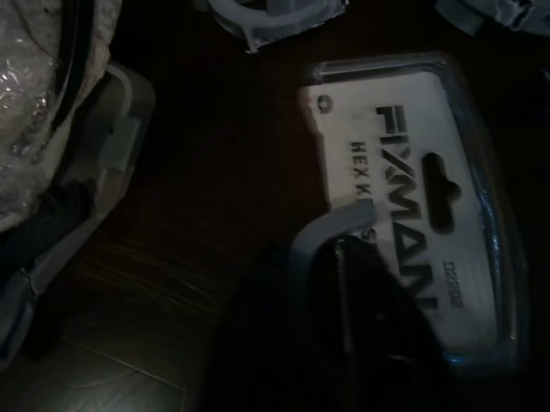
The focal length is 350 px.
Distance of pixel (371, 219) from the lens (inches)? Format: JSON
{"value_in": 4.4}

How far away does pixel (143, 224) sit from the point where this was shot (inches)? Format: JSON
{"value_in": 4.8}

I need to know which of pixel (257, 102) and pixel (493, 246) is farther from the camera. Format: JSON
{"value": "pixel (257, 102)"}

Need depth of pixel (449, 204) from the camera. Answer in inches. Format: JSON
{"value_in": 4.4}

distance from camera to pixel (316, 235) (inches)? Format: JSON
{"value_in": 4.2}

